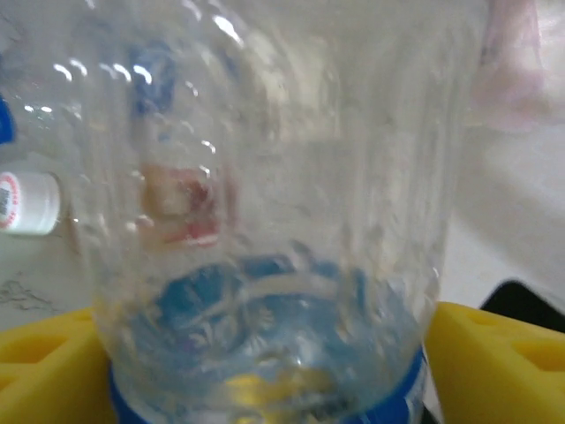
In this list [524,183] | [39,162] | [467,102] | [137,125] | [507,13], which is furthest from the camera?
[524,183]

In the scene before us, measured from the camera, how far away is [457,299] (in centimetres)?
60.5

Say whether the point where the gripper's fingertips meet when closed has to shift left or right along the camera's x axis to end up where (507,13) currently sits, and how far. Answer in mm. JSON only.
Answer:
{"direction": "right", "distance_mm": 158}

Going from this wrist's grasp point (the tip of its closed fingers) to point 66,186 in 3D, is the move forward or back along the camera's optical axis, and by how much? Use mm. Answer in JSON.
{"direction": "forward", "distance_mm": 74}

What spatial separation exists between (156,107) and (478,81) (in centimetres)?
25.6

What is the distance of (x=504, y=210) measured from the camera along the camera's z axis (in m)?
0.61

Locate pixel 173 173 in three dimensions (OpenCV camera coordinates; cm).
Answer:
(-4.6, -1.6, 14.9)

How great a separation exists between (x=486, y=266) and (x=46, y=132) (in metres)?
0.65

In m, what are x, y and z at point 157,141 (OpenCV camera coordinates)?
(-0.054, -0.030, 0.150)

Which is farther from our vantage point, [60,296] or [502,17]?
[502,17]

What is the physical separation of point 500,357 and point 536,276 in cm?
62.5

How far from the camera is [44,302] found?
0.19 meters

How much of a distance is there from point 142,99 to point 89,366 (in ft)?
0.37

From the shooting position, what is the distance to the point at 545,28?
238mm

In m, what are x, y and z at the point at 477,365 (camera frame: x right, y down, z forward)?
(0.041, 0.032, 0.071)

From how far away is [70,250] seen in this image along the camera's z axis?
20.8cm

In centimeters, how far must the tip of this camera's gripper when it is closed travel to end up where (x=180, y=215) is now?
7.5

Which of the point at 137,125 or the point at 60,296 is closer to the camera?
the point at 137,125

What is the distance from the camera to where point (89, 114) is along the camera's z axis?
0.15 meters

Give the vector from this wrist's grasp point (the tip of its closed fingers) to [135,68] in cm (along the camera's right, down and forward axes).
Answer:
(-6.4, -9.1, 5.4)

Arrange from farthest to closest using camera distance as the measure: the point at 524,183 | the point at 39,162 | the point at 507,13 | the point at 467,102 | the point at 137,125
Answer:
the point at 524,183
the point at 467,102
the point at 507,13
the point at 39,162
the point at 137,125

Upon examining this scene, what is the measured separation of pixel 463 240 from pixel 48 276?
63.7 centimetres

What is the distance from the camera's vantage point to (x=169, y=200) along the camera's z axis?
148 millimetres

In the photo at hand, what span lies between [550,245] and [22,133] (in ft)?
2.30

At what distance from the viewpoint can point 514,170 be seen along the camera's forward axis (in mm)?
621

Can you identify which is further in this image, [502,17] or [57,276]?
[502,17]

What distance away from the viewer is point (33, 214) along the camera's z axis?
0.506 feet
